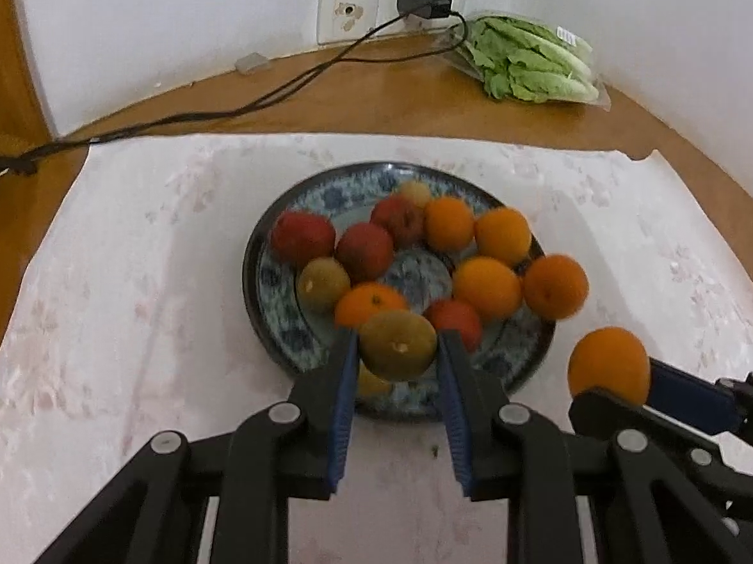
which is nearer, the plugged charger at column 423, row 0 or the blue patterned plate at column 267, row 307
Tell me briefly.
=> Looks like the blue patterned plate.
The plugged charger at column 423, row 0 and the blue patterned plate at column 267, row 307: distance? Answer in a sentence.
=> That's roughly 42.5 centimeters.
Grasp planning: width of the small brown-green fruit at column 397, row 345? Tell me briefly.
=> 2.3 centimeters or so.
